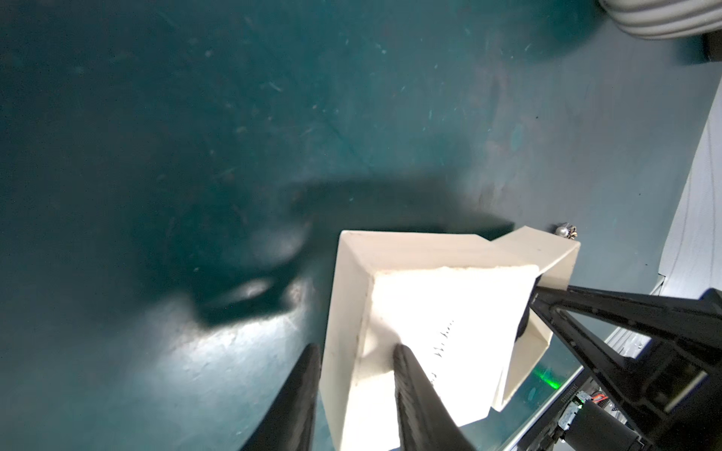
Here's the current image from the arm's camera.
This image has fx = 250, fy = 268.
What's the distance to pixel 332,252 from the camera position? 10.5 cm
does pixel 442,150 exceed 10 cm in distance from the camera
Answer yes or no. yes
is the camera less than 20 cm away from pixel 457,50
Answer yes or no. yes
What depth would a depth sensor at the camera report for pixel 273,272? 9.5 cm
Camera-to-pixel 338,44 range? 8.4 cm
How far apart are pixel 457,50 and pixel 332,252 in real space, point to point? 9.6 cm
